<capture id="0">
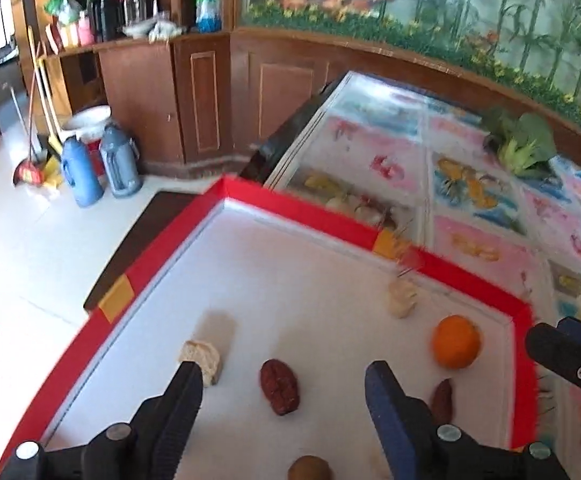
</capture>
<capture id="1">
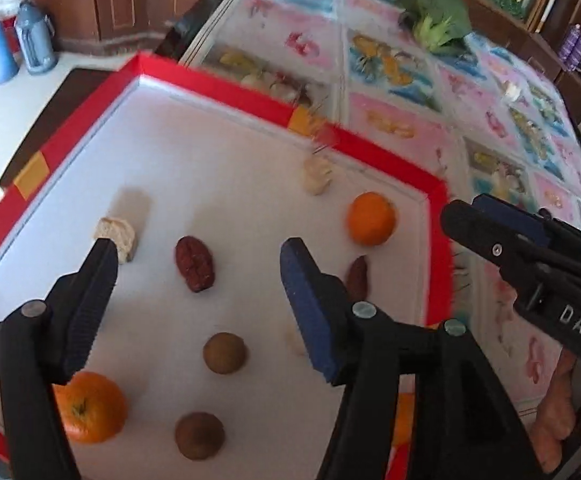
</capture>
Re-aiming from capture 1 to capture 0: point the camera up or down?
up

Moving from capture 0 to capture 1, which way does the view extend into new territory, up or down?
down

